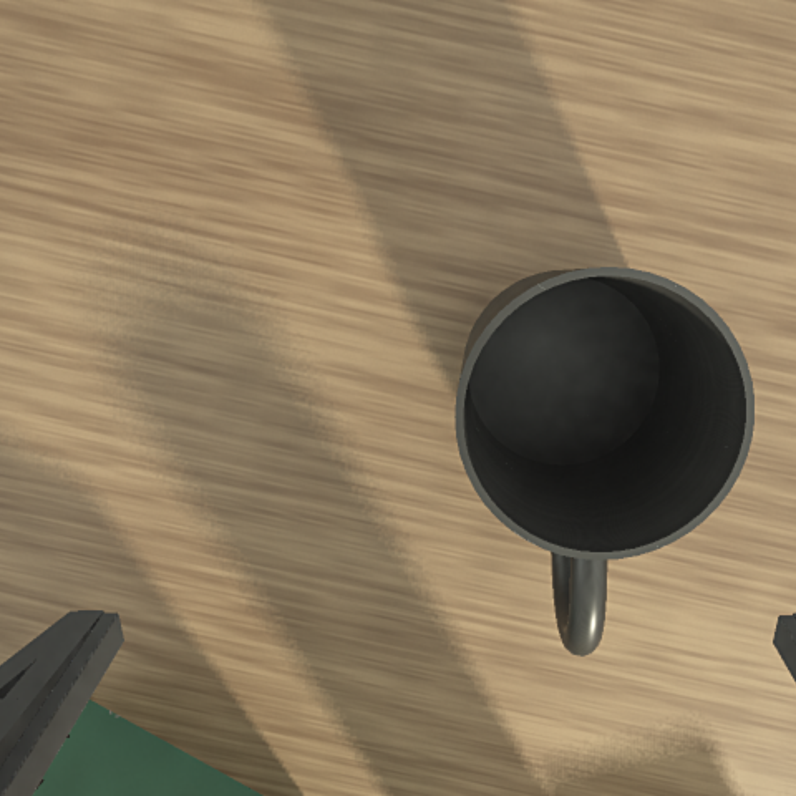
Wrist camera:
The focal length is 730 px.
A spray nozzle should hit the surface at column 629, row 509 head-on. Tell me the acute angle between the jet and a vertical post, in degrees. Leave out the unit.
90

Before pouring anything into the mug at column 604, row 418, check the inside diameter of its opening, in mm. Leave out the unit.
66

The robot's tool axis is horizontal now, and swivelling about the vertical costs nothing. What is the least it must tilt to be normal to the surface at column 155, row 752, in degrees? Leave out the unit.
0

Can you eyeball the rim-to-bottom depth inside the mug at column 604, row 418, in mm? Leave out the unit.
83

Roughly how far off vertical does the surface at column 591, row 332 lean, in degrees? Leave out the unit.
90

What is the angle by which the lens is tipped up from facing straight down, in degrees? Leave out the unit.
11

